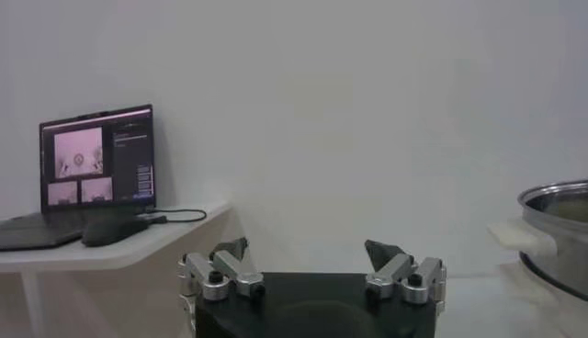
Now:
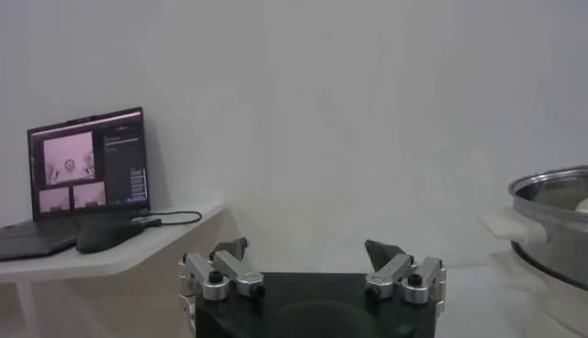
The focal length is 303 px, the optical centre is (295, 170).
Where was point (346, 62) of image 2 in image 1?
[357, 66]
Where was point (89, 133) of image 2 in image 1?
[99, 129]
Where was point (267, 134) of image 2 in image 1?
[275, 135]
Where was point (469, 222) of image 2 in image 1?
[476, 232]
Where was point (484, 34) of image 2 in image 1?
[497, 42]
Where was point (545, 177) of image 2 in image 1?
[556, 189]
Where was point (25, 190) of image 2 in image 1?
[34, 183]
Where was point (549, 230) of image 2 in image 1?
[560, 242]
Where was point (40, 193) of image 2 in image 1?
[49, 186]
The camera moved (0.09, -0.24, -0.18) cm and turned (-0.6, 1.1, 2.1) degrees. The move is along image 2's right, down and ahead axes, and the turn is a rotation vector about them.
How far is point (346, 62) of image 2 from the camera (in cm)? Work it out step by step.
Match in image 1: (357, 66)
Lens distortion: small
With the camera's turn undone = (357, 66) rotated by (0.6, -1.1, -2.1) degrees = (347, 61)
Parallax in x = 347 - 346 = 1 px, too small to triangulate
Depth by eye: about 65.2 cm
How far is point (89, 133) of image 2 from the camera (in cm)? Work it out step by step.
Match in image 1: (99, 129)
Lens distortion: small
With the camera's turn undone = (99, 129) rotated by (0.6, -1.1, -2.1) degrees = (89, 133)
Parallax in x = 89 - 89 = 0 px, too small to triangulate
Depth by eye: about 72.1 cm
